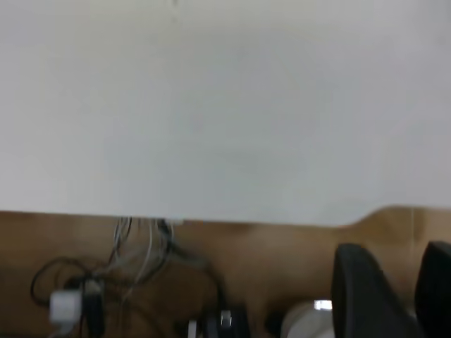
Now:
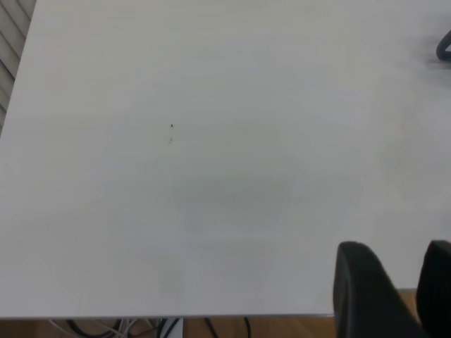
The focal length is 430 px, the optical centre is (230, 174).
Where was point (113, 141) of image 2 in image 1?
[109, 20]
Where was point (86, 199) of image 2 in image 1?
[82, 89]
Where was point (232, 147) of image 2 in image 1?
[245, 35]
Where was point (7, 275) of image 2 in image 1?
[5, 168]
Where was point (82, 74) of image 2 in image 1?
out of view
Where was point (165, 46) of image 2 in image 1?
out of view
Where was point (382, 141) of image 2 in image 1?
[419, 37]
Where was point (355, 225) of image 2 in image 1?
[373, 136]
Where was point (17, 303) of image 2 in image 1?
[19, 196]
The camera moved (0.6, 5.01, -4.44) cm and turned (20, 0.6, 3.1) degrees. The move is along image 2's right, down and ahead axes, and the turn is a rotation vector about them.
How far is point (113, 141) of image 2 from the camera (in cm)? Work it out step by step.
Same point in image 1: (109, 20)
Lens distortion: small
Corrected for the turn = (109, 20) rotated by (-20, -0.6, -3.1) degrees = (107, 182)
Disparity in y = 182 - 141 = 41 px
Pixels from centre = 182 - 174 = 8 px
Depth = (focal length * move down - pixels from centre * move ahead) / disparity = (430 * 5.01 - 8 * (-4.44)) / 41 = (2154.3 - (-35.52)) / 41 = 2189.82 / 41 = 53.4 cm
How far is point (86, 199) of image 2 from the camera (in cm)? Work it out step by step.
Same point in image 1: (82, 89)
Lens distortion: small
Corrected for the turn = (82, 89) rotated by (-20, -0.6, -3.1) degrees = (77, 249)
Disparity in y = 249 - 199 = 50 px
Pixels from centre = 249 - 174 = 75 px
Depth = (focal length * move down - pixels from centre * move ahead) / disparity = (430 * 5.01 - 75 * (-4.44)) / 50 = (2154.3 - (-333)) / 50 = 2487.3 / 50 = 49.7 cm
